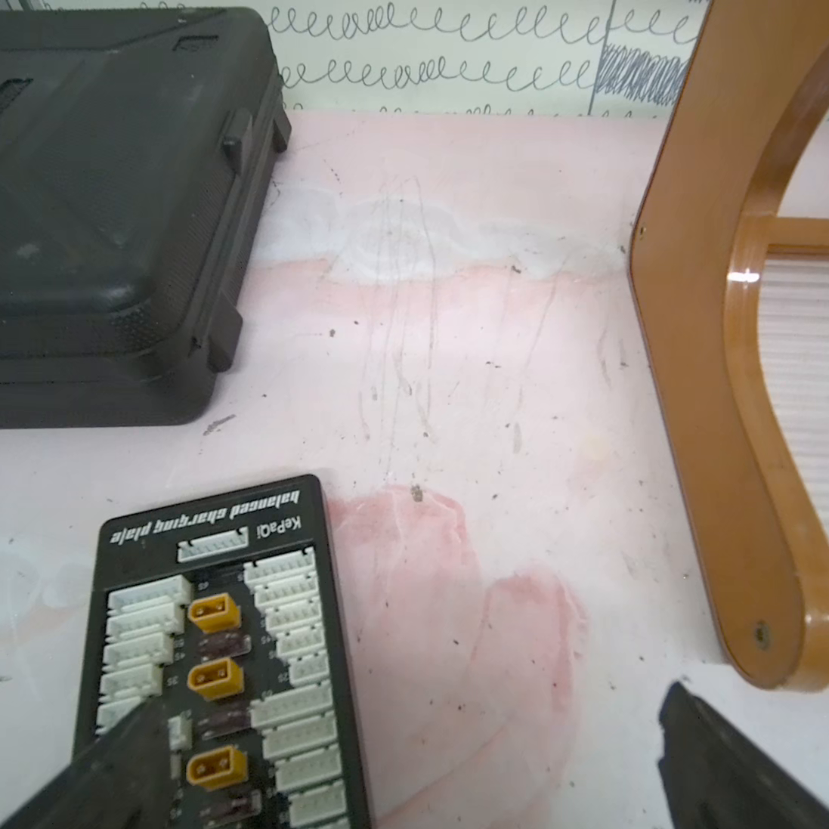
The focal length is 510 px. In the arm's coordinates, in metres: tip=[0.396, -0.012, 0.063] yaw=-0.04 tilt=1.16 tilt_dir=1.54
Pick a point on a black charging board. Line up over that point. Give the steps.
Black charging board: pixel (245, 627)
Spot straight below the gripper: (423, 774)
Error right in the image ≈ -0.049 m
Error up in the image ≈ 0.031 m
Image right, in the arm's axes = (cos(yaw), sin(yaw)) = (cos(-0.04), sin(-0.04)) = (0.999, -0.040)
Image up, in the arm's axes = (-sin(yaw), cos(yaw)) = (0.040, 0.999)
Move = error right * image right + error up * image up = -0.049 * (0.999, -0.040) + 0.031 * (0.040, 0.999) = (-0.048, 0.033) m
New position = tip + move = (0.396, -0.012) + (-0.048, 0.033) = (0.348, 0.021) m
Distance to move = sqrt((-0.048)^2 + 0.033^2) = 0.058 m
Lined up before the move (within 0.02 m)? 0.058 >= 0.02, so no
